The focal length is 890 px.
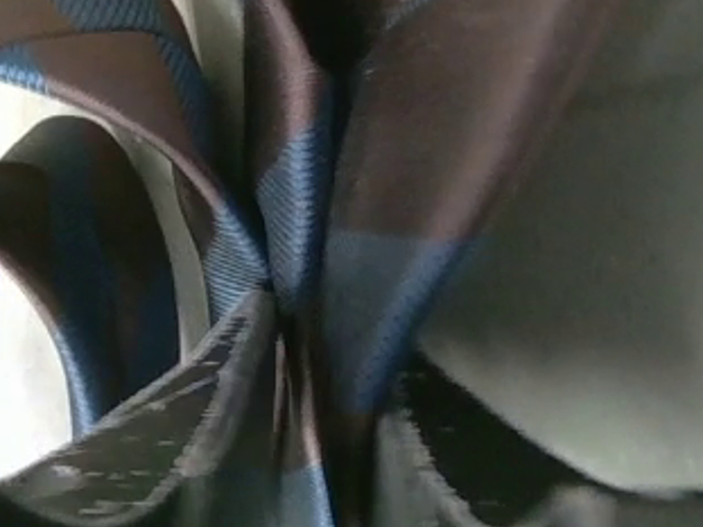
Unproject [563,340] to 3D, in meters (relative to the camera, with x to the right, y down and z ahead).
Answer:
(0.029, 0.010, 0.125)

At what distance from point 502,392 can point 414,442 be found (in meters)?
0.054

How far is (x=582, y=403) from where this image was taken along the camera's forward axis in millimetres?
127

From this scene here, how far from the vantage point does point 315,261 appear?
12.4 centimetres

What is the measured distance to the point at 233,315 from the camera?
0.129 m

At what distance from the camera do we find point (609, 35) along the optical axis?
0.100 m

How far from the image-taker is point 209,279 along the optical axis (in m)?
0.161

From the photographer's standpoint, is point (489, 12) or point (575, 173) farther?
point (575, 173)

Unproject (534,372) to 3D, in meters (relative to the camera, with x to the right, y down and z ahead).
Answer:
(0.027, 0.016, 0.132)

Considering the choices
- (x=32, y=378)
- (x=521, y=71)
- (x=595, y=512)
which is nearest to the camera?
(x=595, y=512)

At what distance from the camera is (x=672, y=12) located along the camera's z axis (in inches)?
3.69

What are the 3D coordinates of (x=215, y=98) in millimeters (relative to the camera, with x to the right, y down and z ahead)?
(-24, -29, 155)

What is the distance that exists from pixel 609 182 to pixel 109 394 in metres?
0.107

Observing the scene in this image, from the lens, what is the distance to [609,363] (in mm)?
121

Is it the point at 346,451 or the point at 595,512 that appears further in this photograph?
the point at 346,451

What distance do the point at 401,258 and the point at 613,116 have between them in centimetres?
3.0

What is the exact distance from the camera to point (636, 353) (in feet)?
0.384

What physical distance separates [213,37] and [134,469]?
93 millimetres

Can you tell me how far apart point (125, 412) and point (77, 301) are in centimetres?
8.1

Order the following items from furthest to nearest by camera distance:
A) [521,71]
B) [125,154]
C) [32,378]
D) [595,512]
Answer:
[32,378] > [125,154] > [521,71] > [595,512]

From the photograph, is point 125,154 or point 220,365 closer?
point 220,365

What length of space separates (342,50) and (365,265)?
28 millimetres

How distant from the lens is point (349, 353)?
120mm
